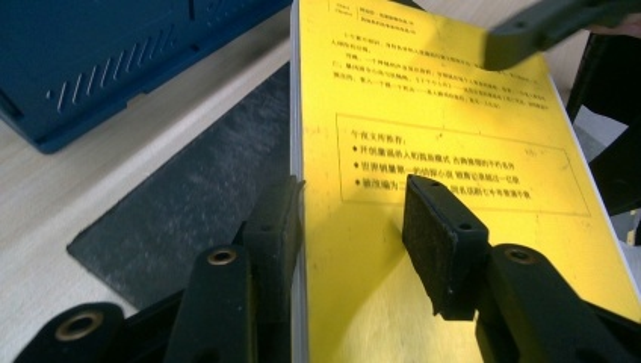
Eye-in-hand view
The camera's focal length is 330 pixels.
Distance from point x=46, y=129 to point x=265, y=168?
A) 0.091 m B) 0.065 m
A)
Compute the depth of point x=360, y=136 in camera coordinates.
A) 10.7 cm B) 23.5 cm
A)
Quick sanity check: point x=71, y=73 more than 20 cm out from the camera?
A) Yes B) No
B)
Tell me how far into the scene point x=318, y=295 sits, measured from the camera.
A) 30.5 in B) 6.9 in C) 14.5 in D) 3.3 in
D)
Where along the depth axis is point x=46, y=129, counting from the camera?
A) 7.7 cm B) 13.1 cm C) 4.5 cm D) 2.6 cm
B)
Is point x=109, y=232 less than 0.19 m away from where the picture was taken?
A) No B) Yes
B)
